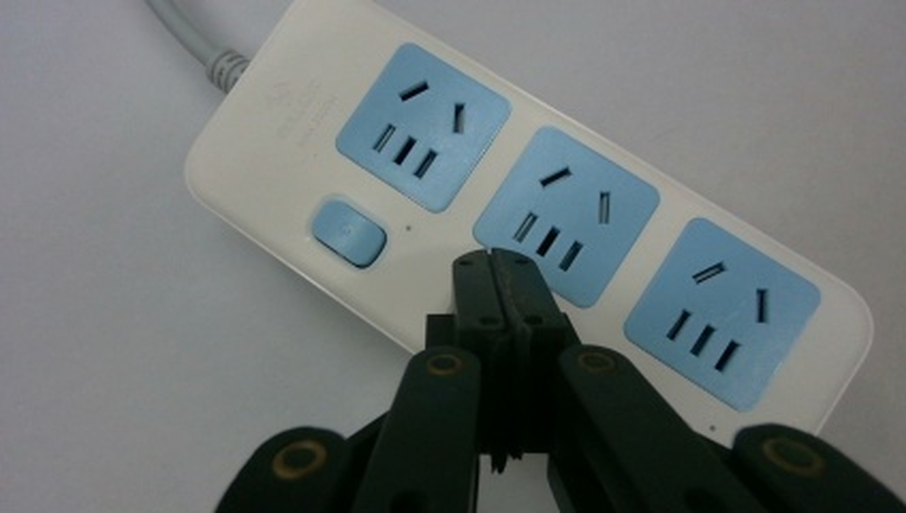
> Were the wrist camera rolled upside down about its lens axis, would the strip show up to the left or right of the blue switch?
left
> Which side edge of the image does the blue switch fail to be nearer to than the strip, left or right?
right
